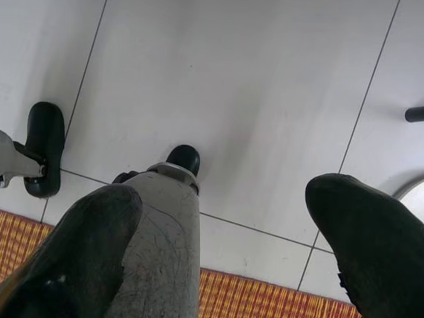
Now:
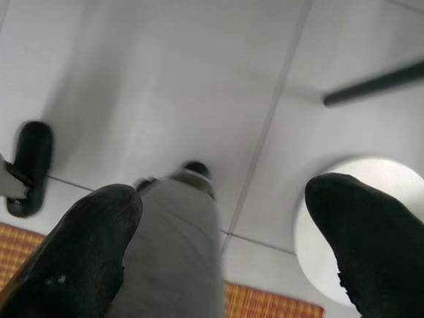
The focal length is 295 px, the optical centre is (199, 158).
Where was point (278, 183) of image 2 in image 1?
hidden
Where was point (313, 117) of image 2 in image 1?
[394, 132]
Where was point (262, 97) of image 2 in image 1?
[345, 113]
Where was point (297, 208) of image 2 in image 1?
hidden
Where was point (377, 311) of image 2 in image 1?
on the gripper
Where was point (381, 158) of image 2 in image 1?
out of view
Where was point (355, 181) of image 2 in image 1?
on the gripper
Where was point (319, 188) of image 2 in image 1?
on the gripper
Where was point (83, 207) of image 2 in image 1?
on the gripper
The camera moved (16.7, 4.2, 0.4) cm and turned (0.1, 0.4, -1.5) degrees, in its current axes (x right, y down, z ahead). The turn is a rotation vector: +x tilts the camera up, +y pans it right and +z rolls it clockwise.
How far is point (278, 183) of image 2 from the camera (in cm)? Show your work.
In image 1: hidden, so can't triangulate
Estimated depth ≈ 60.6 cm
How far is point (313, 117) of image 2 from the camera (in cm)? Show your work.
In image 1: (394, 132)
Lens distortion: small
Corrected for the turn = (394, 132) rotated by (-0.1, -0.4, 1.5) degrees = (392, 138)
Shift in x = 392 - 313 = 79 px
Pixels from centre = 392 - 199 = 193 px
Depth = (focal length × move right - pixels from centre × move ahead) / shift = (295 × 16.7 - 193 × 0.4) / 79 = (4926.5 - 77.2) / 79 = 4849.3 / 79 = 61.4 cm
